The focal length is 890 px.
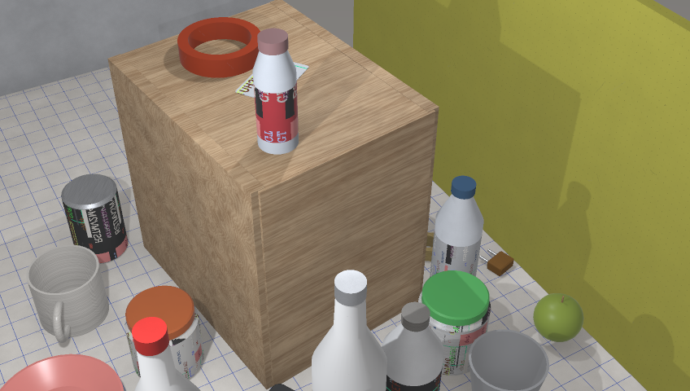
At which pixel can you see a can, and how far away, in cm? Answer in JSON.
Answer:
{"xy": [95, 216], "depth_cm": 119.3}

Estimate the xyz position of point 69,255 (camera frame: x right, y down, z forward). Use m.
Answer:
(-0.364, 0.079, 1.175)

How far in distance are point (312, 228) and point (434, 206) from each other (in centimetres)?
41.9

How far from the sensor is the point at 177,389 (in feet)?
2.652

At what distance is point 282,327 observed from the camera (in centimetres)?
103.6

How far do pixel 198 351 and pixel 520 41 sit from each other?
0.715 metres

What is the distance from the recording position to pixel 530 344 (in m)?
1.045

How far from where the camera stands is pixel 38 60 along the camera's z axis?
1.567 meters

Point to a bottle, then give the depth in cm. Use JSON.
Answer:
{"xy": [275, 94], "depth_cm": 88.6}

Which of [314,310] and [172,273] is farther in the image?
[172,273]

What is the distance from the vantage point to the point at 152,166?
110.3 cm

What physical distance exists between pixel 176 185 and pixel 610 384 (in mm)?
586

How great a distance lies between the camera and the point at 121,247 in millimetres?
1255

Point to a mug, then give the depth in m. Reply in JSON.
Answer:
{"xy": [63, 277], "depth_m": 1.196}

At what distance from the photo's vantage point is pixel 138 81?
1038 mm

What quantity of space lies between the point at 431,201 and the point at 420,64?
17.50 inches

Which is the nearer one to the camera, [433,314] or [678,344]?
[433,314]

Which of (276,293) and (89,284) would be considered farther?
(89,284)

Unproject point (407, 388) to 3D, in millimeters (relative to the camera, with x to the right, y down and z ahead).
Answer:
(67, 208, 956)

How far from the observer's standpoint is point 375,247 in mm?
1067
